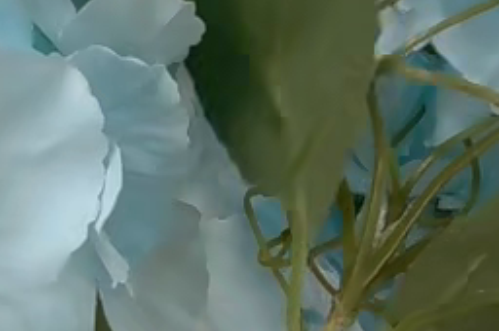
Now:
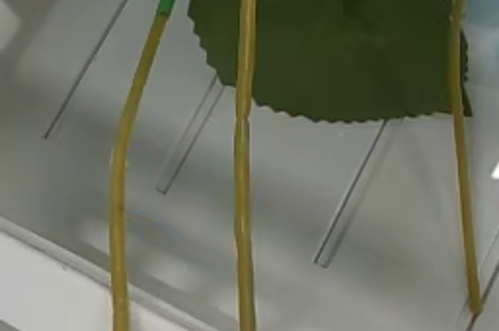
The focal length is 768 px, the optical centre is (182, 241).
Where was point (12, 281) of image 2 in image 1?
out of view
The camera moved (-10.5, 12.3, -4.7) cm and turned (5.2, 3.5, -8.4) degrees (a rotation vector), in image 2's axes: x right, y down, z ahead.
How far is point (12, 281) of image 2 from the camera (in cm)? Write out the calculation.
Same point in image 1: out of view, so can't triangulate
Depth ≈ 14.8 cm
